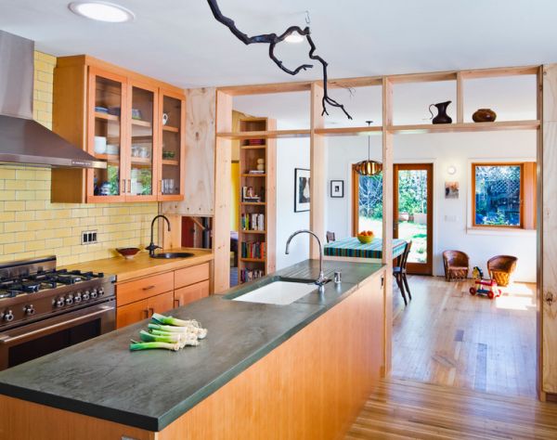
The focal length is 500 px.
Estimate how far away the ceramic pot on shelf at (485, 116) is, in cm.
389.5
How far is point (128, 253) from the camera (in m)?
4.22
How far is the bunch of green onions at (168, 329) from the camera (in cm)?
187.9
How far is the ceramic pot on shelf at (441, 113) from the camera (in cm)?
409.0
